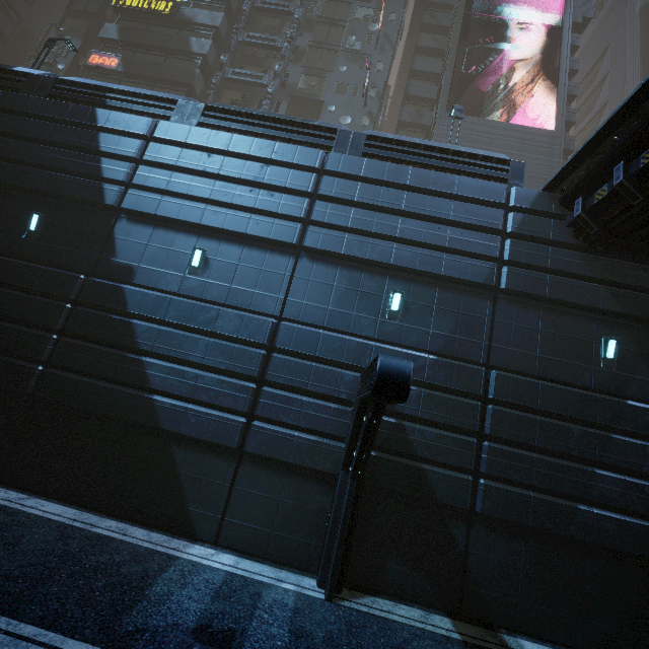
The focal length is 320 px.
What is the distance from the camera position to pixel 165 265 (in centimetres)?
998

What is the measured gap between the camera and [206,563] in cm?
720

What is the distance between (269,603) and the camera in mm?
6344

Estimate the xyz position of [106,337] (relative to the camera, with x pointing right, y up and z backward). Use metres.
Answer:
(-6.17, -0.36, -9.20)

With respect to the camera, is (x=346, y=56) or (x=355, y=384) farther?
(x=346, y=56)

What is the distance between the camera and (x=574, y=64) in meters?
29.7

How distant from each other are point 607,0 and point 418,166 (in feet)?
277

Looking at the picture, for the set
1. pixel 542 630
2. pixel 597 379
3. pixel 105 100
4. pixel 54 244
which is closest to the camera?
pixel 542 630

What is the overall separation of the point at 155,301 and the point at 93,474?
15.8ft

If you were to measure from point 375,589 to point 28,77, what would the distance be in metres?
20.5

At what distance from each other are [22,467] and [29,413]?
1413mm

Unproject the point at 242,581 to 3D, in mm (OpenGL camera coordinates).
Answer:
(-1727, -5437, -6863)

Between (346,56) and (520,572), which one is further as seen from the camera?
(346,56)

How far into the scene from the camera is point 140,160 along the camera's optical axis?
10.9 meters

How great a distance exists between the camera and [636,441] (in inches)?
326

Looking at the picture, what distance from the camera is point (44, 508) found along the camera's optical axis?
781 cm

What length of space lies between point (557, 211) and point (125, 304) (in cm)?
1329

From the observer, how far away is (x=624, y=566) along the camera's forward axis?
7.76 meters

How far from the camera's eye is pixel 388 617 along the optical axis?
22.6 feet

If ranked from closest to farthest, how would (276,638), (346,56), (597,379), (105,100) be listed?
(276,638)
(597,379)
(105,100)
(346,56)

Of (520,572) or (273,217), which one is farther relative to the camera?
(273,217)

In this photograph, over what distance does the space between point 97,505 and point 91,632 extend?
170 inches

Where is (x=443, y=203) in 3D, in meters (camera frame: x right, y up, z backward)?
(3.72, 3.78, -10.12)
